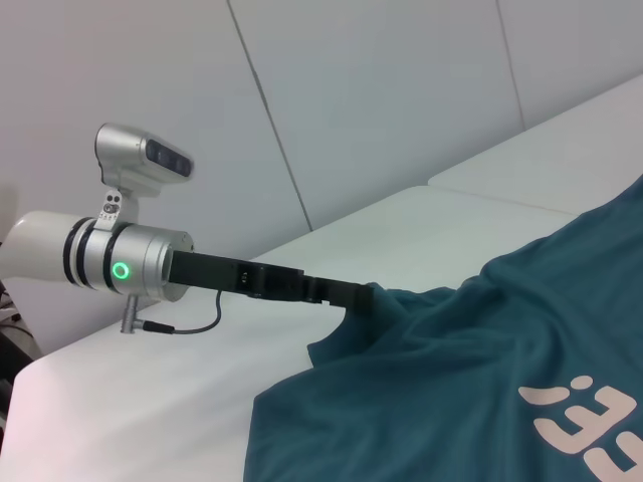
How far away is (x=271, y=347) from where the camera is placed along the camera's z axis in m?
0.58

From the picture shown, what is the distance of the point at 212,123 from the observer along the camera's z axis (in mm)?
822

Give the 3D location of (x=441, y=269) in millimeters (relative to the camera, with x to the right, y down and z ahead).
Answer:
(114, 26, 605)

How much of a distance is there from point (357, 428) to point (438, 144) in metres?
0.63

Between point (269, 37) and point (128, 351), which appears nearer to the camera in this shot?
point (128, 351)

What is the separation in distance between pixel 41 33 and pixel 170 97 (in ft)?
0.53

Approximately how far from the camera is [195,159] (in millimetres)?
826

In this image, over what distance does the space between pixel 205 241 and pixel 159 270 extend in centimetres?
45.8

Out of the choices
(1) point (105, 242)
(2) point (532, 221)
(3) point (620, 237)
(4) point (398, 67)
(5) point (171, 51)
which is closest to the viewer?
(1) point (105, 242)

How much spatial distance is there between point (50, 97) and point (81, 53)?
65 millimetres

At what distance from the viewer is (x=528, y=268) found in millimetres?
537

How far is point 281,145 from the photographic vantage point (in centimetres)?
86.9

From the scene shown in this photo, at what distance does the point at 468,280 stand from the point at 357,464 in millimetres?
204

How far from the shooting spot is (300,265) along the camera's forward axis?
0.76 metres

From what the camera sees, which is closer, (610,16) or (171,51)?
(171,51)

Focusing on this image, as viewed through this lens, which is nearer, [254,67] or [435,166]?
[254,67]

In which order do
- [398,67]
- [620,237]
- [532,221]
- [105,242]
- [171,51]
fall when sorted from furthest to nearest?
[398,67]
[171,51]
[532,221]
[620,237]
[105,242]

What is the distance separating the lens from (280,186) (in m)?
0.89

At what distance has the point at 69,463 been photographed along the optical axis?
508mm

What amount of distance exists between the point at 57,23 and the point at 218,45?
7.49 inches

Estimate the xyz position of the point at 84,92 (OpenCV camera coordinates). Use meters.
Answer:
(-0.296, -0.185, 0.753)

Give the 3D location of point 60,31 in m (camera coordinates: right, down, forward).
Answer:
(-0.314, -0.251, 0.725)

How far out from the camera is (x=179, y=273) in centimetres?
41.9
